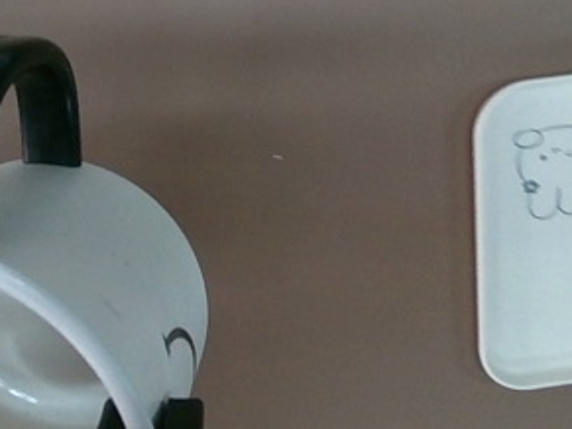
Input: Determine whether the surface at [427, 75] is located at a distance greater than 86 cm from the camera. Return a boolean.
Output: false
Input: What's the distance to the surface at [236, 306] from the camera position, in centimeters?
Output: 51.0
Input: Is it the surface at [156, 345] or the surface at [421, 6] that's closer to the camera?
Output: surface at [156, 345]
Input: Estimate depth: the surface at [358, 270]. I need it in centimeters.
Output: 51.5
